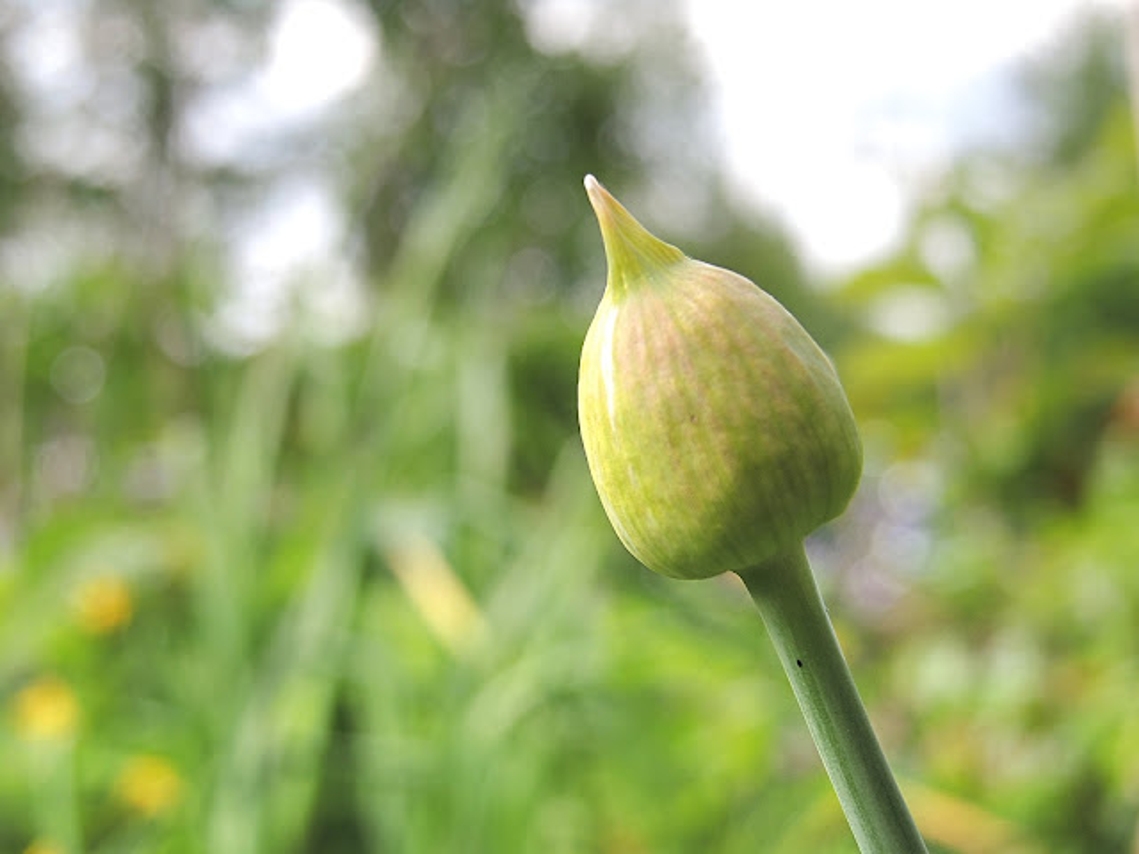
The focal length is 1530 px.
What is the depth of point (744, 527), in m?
0.157
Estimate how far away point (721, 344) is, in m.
0.159
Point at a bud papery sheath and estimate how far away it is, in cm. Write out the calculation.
Pixel: (707, 411)
Edge pixels: (589, 177), (771, 557)
Size in pixels = sqrt((771 - 589)^2 + (557 - 177)^2) = 421 px
Actual size ≈ 4.4 cm
Distance = focal length * actual size / size in pixels = 1530 * 4.4 / 421 = 16.0 cm
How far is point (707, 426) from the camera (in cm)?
15.7
